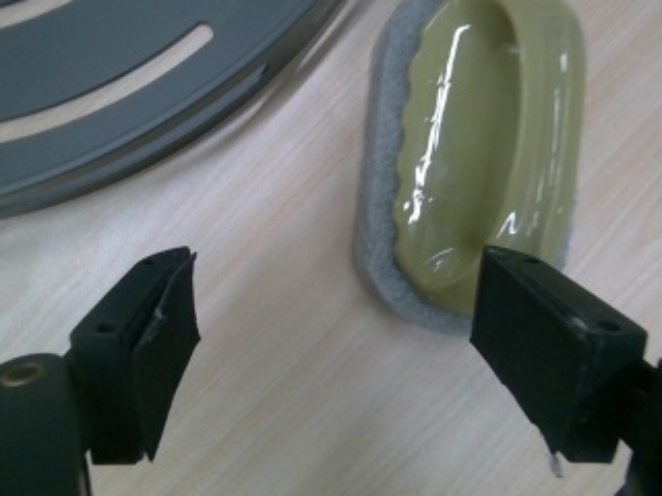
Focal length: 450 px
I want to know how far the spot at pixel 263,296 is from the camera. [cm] 17.8cm
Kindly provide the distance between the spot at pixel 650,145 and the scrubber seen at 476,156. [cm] 10.9cm
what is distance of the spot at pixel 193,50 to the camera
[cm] 16.8cm
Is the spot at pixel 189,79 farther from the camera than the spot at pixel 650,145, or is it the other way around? the spot at pixel 650,145
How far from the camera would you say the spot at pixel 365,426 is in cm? 18.9cm
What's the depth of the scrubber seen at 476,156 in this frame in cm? 15.3cm
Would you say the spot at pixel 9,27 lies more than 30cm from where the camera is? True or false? false
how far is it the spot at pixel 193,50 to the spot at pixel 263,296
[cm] 9.9cm
